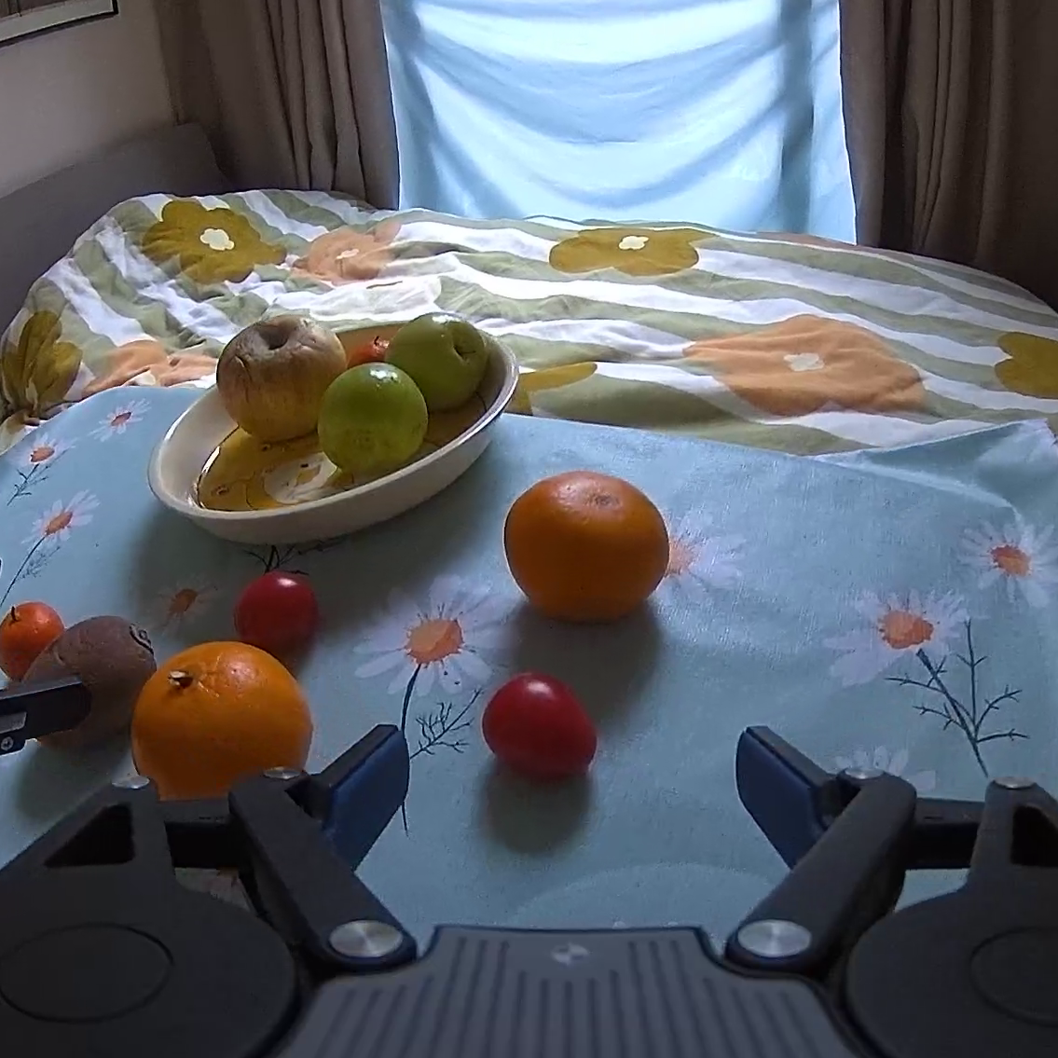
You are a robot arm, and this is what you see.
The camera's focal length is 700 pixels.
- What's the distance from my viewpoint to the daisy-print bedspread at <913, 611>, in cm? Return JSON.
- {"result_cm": 24.2}
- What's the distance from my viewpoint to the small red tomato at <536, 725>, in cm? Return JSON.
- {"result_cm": 19.7}
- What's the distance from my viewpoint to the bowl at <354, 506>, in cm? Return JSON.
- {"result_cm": 27.2}
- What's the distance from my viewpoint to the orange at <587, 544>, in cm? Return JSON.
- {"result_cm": 22.9}
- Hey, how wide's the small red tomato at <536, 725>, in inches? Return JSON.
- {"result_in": 1.2}
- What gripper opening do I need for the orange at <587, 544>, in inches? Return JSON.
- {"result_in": 2.3}
